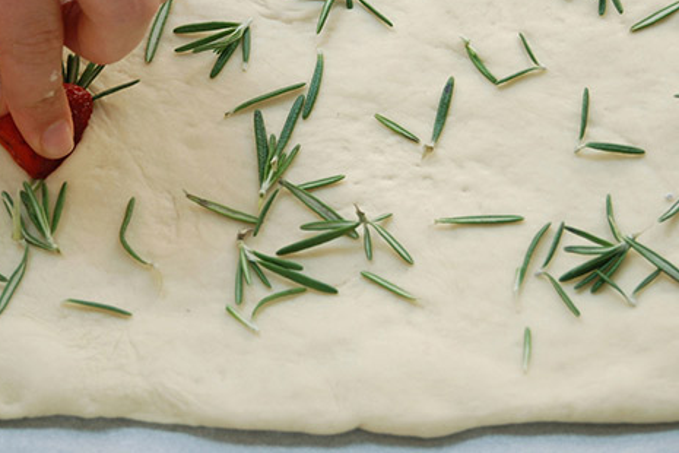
I'm about to grab the rosemary needle at [479, 219]. How wide is it, in mm?
Answer: approximately 2 mm
What's the end-to-end length of the rosemary needle at [479, 219], in mm?
Answer: approximately 22 mm
